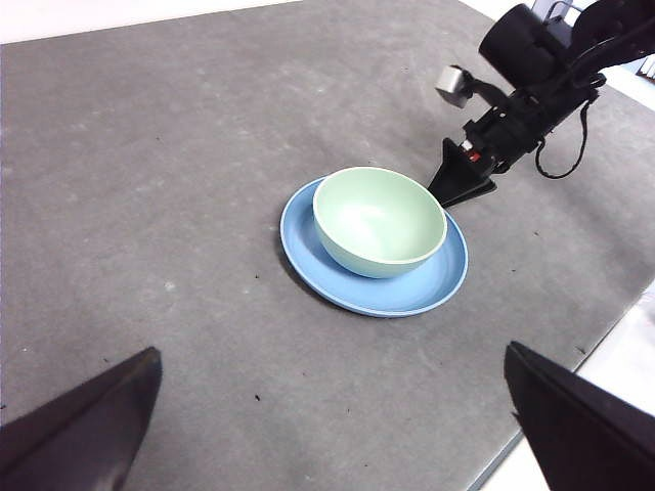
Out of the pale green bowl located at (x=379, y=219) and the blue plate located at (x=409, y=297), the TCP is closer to the blue plate.
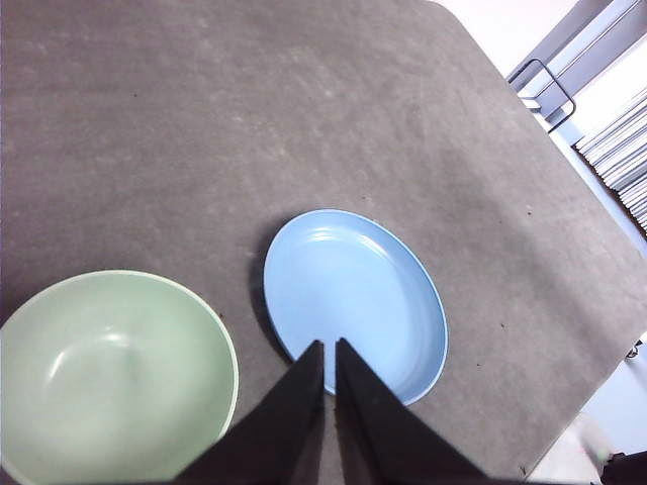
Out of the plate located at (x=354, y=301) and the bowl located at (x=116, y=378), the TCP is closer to the bowl.
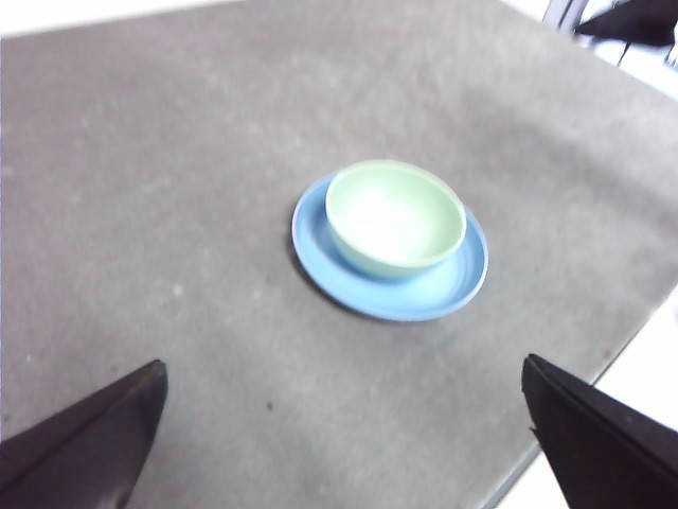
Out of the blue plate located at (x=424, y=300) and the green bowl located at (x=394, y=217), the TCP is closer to the blue plate.
